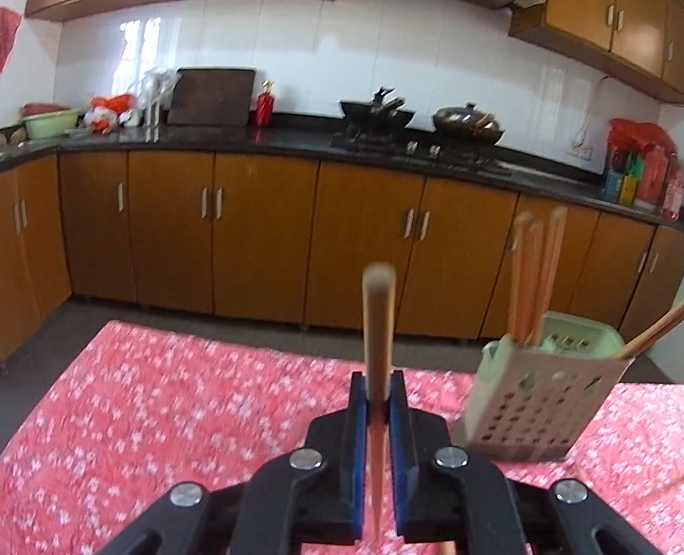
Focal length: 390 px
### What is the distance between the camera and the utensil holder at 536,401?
Estimated at 0.3m.

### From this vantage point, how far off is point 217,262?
Estimated at 1.5m.

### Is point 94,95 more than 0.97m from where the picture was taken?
yes

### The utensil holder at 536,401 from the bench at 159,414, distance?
I'd say 0.4m.

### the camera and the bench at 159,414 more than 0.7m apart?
no

